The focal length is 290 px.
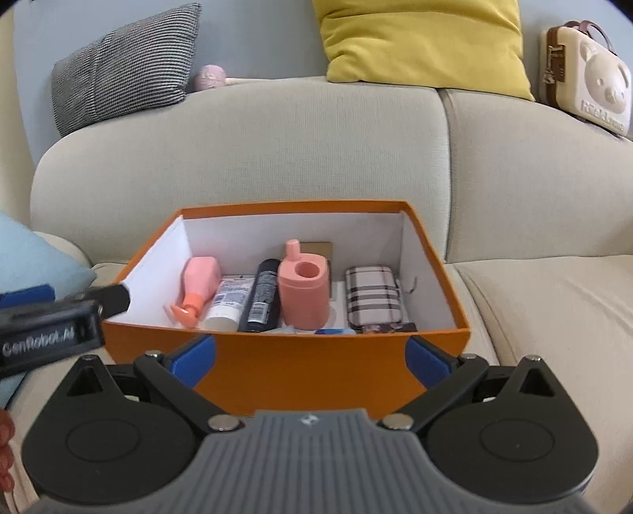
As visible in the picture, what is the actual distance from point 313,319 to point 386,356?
0.142m

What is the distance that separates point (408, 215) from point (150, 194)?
413 mm

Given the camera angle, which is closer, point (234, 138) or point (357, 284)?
point (357, 284)

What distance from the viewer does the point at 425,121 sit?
37.5 centimetres

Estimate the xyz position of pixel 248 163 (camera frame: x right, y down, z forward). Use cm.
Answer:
(-9.5, -15.2, 41.5)

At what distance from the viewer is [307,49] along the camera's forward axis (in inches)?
17.23

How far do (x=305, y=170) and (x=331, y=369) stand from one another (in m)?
0.308

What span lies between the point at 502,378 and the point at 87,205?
66.6 centimetres

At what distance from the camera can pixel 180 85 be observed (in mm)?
414

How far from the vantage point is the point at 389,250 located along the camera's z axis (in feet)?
1.183

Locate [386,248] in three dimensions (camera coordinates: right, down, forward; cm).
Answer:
(9.2, -2.0, 36.0)

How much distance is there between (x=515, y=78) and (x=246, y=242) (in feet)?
1.812

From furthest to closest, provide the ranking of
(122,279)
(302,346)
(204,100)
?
(204,100), (122,279), (302,346)

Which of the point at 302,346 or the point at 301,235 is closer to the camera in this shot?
the point at 302,346

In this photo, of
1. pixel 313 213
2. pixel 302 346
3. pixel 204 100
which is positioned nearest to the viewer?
pixel 302 346

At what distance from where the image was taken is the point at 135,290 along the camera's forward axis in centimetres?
25.3

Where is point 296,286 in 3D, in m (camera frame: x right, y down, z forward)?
(-0.016, 0.021, 0.286)

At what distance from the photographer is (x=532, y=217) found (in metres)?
0.408

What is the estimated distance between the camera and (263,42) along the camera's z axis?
43.7 cm

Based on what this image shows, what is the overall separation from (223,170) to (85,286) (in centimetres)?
30.0

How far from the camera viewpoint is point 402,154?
0.393 meters

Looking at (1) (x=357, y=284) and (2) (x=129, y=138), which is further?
(2) (x=129, y=138)

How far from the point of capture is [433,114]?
1.217 feet
